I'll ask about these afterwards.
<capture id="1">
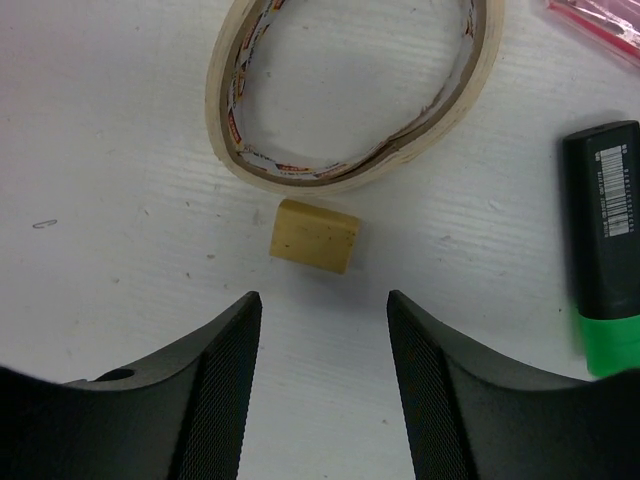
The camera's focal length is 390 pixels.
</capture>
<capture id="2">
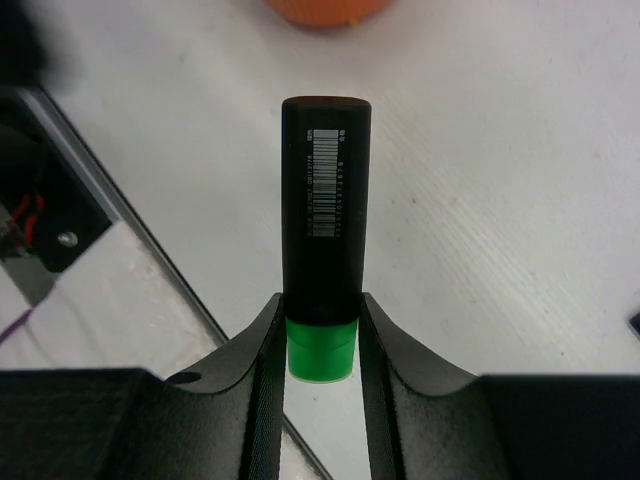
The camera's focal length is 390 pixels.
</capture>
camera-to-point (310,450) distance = 31.2 centimeters
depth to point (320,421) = 31.2 centimeters
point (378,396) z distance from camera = 8.6 centimeters
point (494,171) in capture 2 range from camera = 29.2 centimeters
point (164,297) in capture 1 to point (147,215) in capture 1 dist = 4.1 centimeters
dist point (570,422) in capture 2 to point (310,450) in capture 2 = 32.0 centimeters
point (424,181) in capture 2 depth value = 30.1 centimeters
